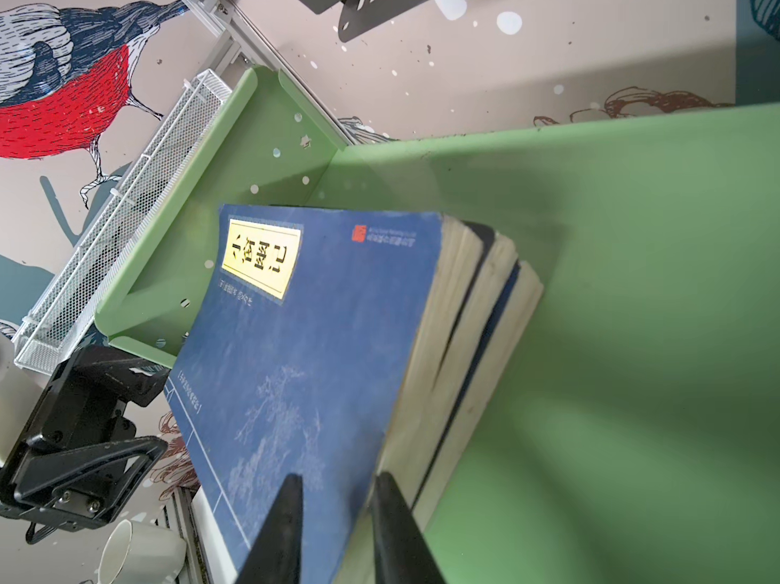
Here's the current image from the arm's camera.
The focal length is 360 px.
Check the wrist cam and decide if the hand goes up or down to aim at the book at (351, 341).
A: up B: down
A

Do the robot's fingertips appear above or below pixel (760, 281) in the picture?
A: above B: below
B

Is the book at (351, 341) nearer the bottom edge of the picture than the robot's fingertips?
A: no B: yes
A

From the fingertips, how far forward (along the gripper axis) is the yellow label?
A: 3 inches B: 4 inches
B

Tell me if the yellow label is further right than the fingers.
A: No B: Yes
A

